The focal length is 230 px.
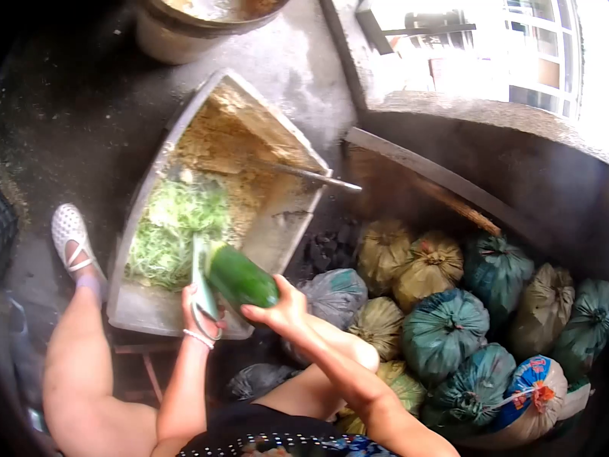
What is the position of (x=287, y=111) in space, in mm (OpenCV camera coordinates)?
(-55, -338, 620)

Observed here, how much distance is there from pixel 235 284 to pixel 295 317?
0.408 feet

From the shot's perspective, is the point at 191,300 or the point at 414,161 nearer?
the point at 191,300

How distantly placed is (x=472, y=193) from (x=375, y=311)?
584 millimetres

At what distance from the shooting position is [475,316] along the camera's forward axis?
571mm

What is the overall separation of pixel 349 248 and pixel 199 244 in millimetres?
681

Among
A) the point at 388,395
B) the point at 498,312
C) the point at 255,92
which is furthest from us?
the point at 498,312

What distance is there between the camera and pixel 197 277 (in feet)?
1.39

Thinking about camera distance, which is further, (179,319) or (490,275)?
(490,275)

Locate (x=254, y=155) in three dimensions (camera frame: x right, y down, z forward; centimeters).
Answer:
(-12.2, -17.5, 53.8)

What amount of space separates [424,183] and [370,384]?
76.7 centimetres

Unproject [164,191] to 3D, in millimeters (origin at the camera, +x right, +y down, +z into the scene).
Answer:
(-299, -75, 430)

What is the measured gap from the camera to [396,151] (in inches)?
29.76

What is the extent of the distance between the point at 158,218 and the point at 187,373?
12.27 inches

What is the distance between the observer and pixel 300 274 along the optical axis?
0.92 meters

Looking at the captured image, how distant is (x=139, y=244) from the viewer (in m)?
0.40

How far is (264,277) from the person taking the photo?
0.42m

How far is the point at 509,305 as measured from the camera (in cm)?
58.0

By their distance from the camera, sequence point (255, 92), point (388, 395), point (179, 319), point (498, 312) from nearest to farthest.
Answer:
point (388, 395) < point (255, 92) < point (179, 319) < point (498, 312)

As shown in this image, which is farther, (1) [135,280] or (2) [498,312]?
(2) [498,312]

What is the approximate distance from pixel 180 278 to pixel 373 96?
0.93 metres

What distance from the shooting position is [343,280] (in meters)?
0.87

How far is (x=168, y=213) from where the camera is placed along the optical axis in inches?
17.25
